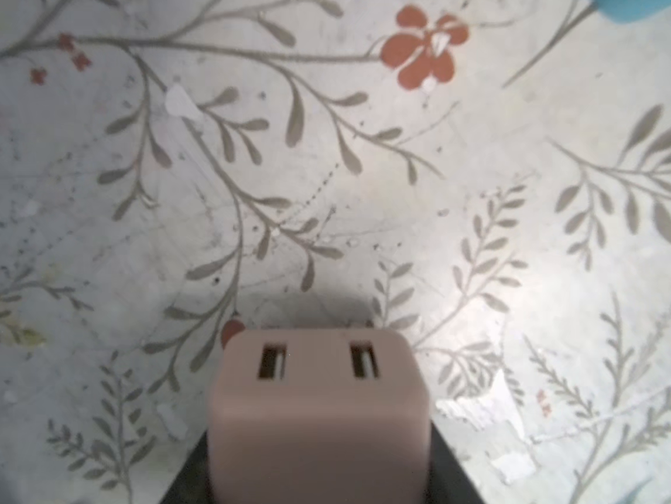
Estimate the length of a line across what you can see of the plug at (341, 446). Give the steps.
True span: about 3.9 cm
Edge pixels: (208, 446), (429, 446)
Apparent span = 429 - 208 = 221 px
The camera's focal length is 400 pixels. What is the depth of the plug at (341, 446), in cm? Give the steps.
Distance from the camera = focal length * true span / apparent span = 400 * 3.9 / 221 = 7.1 cm
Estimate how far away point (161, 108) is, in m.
0.092
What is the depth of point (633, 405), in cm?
10.1
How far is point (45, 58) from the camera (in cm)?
9.1
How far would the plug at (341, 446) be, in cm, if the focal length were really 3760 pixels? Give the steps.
Distance from the camera = focal length * true span / apparent span = 3760 * 3.9 / 221 = 66.4 cm
